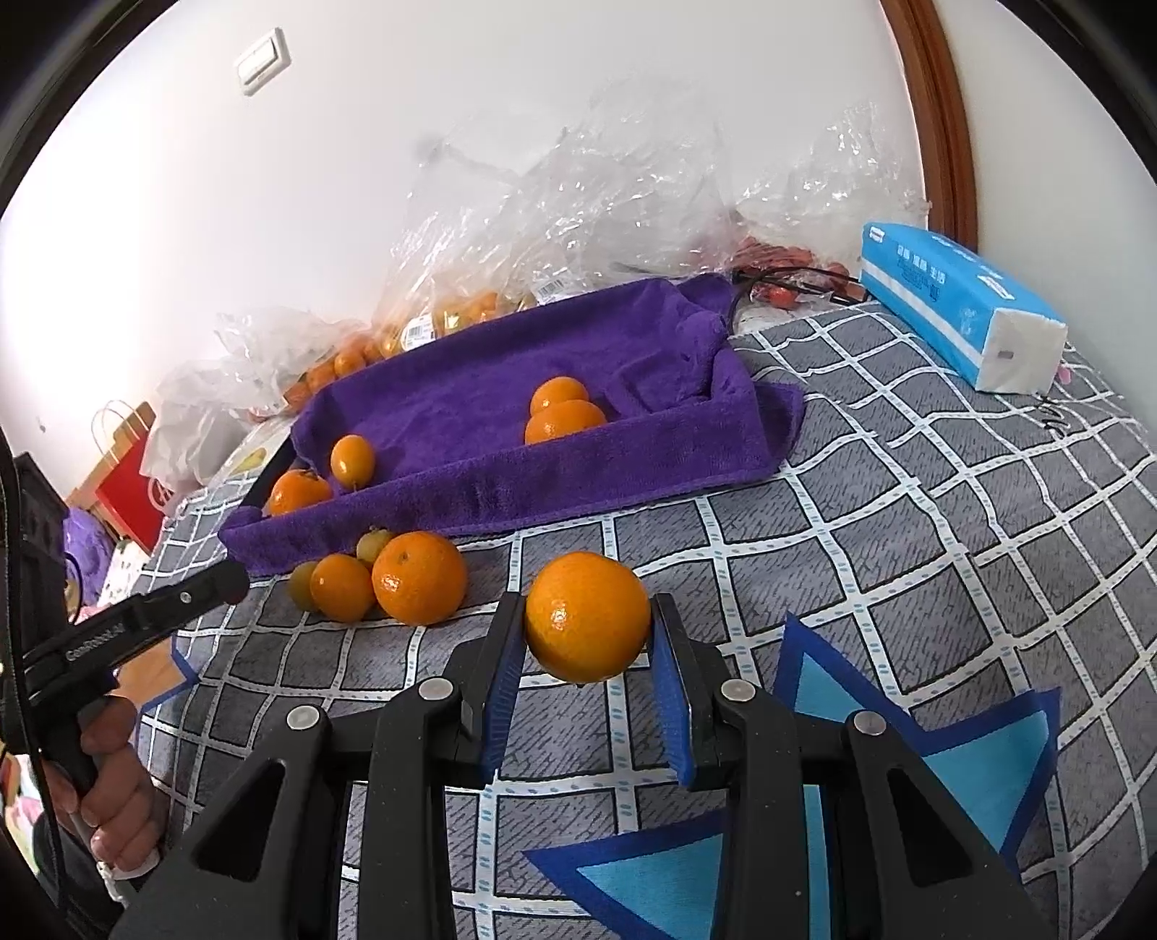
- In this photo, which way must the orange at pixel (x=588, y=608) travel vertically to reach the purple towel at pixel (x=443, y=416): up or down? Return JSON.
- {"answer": "up"}
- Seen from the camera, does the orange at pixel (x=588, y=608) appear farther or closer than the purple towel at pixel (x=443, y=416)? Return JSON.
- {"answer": "closer"}
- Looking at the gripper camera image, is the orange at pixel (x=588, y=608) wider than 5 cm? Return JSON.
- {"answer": false}
